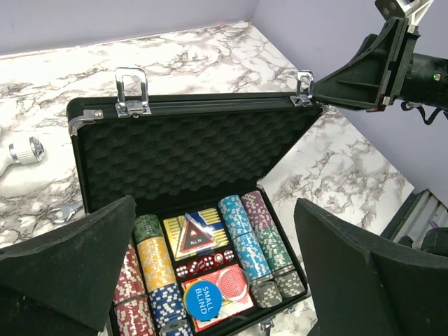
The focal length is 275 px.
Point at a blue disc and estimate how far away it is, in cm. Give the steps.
Location: (203, 300)
Edges: (184, 301), (222, 301)
Size in pixels = 222 - 184 = 38 px
Real size: about 5.2 cm
Depth = focal length * real size / size in pixels = 275 * 5.2 / 38 = 37.6 cm
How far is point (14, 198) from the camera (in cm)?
39.2
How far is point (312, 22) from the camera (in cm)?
77.2
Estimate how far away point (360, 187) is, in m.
0.658
